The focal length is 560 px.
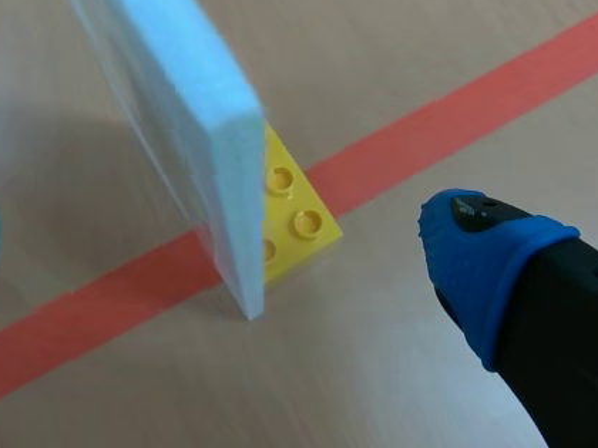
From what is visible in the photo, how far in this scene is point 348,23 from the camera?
0.21m

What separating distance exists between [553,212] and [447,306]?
96 mm

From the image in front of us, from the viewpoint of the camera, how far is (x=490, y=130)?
19.7cm

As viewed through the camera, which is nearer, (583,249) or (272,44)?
(583,249)

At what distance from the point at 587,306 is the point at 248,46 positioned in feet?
0.53

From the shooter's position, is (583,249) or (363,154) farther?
(363,154)

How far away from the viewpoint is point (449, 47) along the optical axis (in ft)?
0.67

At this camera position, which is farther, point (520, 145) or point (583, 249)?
point (520, 145)

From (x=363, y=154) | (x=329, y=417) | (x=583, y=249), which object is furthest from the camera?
(x=363, y=154)

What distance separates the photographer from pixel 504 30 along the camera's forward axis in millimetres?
207

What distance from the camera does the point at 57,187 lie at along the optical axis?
193 mm

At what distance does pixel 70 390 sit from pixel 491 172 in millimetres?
157

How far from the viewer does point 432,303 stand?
0.18 metres

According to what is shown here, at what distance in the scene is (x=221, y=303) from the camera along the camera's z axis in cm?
18.3

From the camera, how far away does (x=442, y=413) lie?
0.17 metres

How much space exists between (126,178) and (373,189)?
0.09 m

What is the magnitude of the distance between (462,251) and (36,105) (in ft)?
0.55

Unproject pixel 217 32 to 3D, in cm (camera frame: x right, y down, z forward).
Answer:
(-3.1, -7.3, 20.8)

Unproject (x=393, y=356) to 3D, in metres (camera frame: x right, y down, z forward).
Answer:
(0.029, 0.041, 0.179)

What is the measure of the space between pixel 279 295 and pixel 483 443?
0.07 metres

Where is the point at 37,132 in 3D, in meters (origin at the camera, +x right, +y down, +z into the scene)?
(-0.096, -0.034, 0.198)

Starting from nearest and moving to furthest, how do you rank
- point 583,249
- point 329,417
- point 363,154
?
point 583,249 < point 329,417 < point 363,154

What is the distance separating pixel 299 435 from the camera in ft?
0.57
